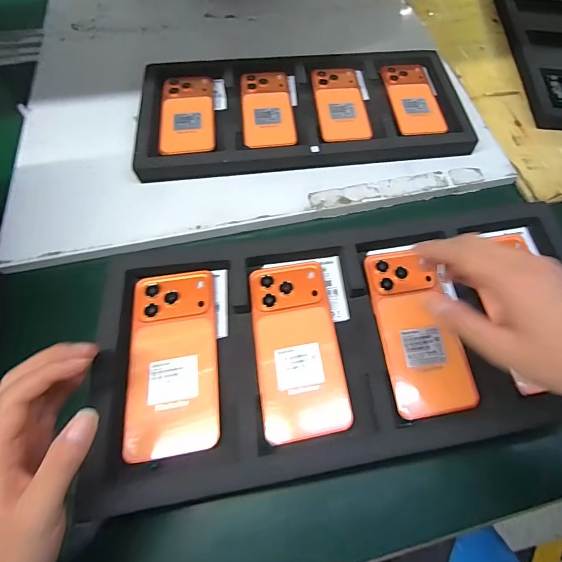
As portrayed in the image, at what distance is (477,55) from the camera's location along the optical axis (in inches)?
25.32

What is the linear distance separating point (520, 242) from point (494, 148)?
8.41 inches

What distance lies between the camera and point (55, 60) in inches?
25.71

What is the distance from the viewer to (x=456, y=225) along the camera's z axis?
455 mm

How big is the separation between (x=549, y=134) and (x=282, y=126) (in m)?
0.439

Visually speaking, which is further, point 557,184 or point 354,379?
point 557,184

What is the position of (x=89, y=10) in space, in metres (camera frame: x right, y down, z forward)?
(-0.353, -0.505, 0.708)

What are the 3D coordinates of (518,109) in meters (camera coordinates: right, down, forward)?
(0.408, -0.294, 0.582)

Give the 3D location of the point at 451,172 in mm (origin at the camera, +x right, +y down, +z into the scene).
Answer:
(251, -159, 521)

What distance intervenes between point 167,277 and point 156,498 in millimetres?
187

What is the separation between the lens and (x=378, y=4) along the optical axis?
2.314 feet

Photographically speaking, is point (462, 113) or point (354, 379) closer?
point (354, 379)

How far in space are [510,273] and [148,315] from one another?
0.320 m

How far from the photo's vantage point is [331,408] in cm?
35.7

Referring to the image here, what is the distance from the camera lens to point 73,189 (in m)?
0.555

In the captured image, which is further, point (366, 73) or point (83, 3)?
point (83, 3)

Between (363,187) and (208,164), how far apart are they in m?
0.213

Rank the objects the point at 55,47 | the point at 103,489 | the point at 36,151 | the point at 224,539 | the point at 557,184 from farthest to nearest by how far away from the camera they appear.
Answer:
the point at 55,47, the point at 36,151, the point at 557,184, the point at 224,539, the point at 103,489

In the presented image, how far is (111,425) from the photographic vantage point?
0.355 metres

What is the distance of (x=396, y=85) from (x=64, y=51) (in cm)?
56.4

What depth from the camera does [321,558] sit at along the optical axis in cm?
39.9

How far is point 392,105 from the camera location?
0.558 metres

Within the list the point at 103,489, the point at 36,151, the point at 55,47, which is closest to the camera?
the point at 103,489
